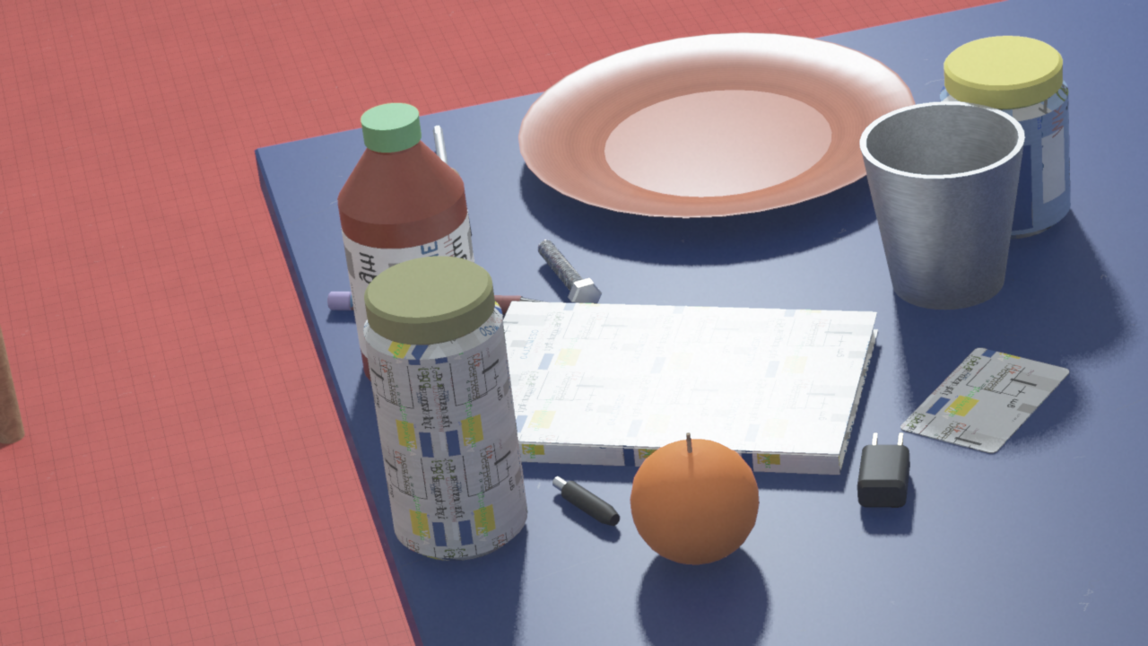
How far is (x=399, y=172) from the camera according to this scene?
1592 millimetres

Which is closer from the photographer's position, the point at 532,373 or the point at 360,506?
the point at 532,373

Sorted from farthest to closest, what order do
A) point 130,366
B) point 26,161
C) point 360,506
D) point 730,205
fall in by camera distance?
point 26,161, point 130,366, point 360,506, point 730,205

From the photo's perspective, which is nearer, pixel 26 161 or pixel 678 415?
pixel 678 415

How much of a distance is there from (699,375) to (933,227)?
0.147 metres

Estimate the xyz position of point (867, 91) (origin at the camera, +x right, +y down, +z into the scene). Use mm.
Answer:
(176, -138, 1862)

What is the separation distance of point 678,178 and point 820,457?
1.052 feet

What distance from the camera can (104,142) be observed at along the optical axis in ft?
12.356

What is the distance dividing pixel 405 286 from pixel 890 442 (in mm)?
268

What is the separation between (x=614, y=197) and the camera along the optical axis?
5.834 feet

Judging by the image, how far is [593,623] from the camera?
145.1cm

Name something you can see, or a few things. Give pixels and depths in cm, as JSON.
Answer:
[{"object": "card", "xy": [985, 400], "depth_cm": 158.0}, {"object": "plate", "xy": [710, 124], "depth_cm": 186.6}]

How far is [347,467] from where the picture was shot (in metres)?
3.088

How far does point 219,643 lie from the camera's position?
285.3 centimetres

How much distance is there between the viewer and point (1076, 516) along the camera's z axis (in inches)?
58.52

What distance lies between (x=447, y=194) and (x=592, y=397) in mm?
129

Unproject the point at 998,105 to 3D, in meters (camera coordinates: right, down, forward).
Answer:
(0.229, -0.117, 1.675)

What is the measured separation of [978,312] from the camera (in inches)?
65.22
